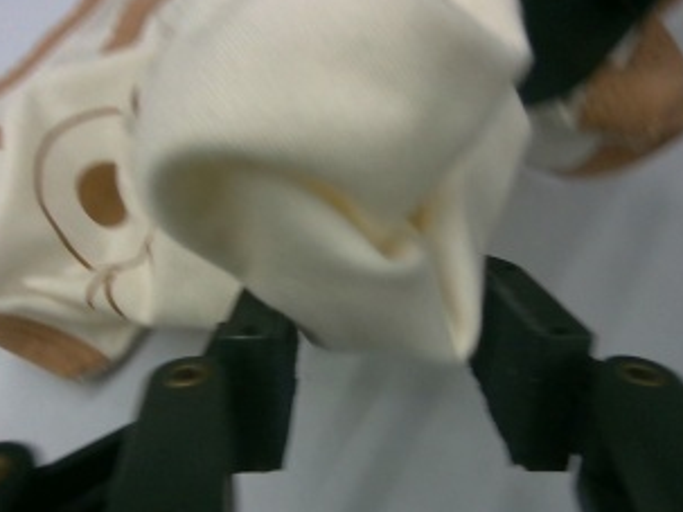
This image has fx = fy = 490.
Which is the more faraway one, the point at (111, 192) or the garment near (316, 159)? Reply in plain English.
Answer: Measured from the camera, the farther of the point at (111, 192) and the garment near (316, 159) is the point at (111, 192).
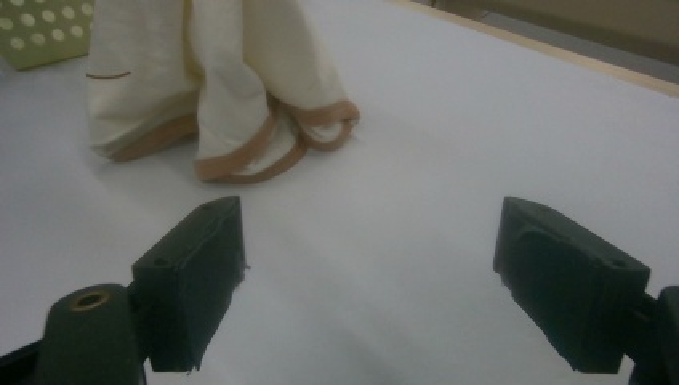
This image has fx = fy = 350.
Which is the more faraway one, the point at (487, 289) or the cloth near (199, 89)? Reply in plain English.
Answer: Measured from the camera, the farther of the point at (487, 289) and the cloth near (199, 89) is the cloth near (199, 89).
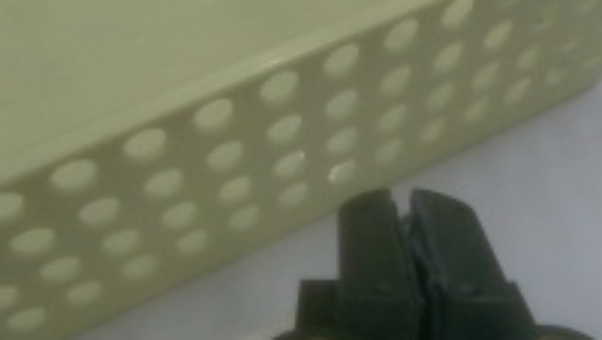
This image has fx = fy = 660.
Which is the more faraway one, the point at (148, 311) or the yellow basket near (158, 170)? Reply in plain English.
Answer: Measured from the camera, the farther of the point at (148, 311) and the yellow basket near (158, 170) is the point at (148, 311).
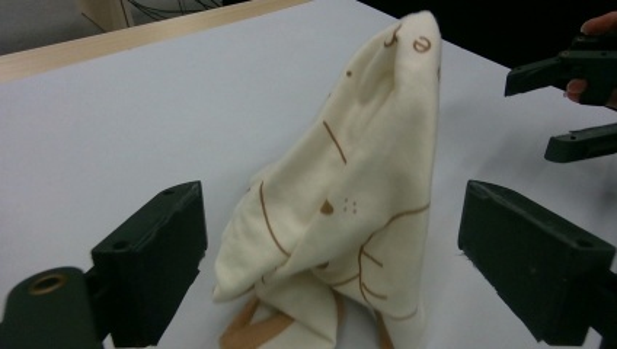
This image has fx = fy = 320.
Which is the more faraway one, the point at (176, 325) or the cloth near (349, 181)? Reply in plain English.
Answer: Measured from the camera, the farther of the point at (176, 325) and the cloth near (349, 181) is the point at (176, 325).
